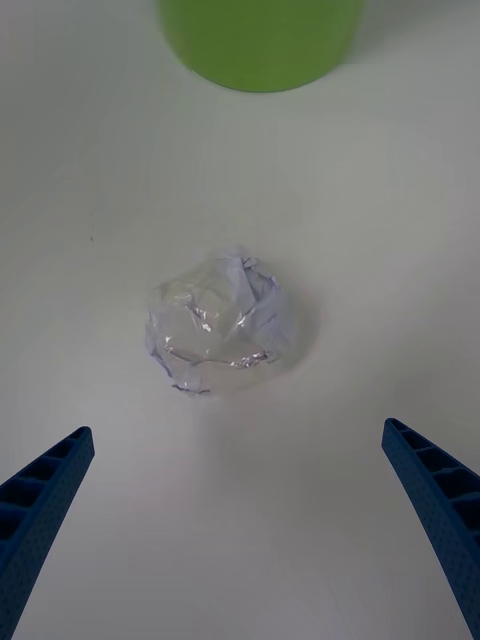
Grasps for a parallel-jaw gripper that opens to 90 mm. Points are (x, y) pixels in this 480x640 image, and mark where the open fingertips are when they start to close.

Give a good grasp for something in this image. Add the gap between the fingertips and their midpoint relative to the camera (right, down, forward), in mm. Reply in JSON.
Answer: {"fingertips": [[137, 355], [299, 301]], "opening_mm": 90, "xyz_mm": [-9, 3, 208]}

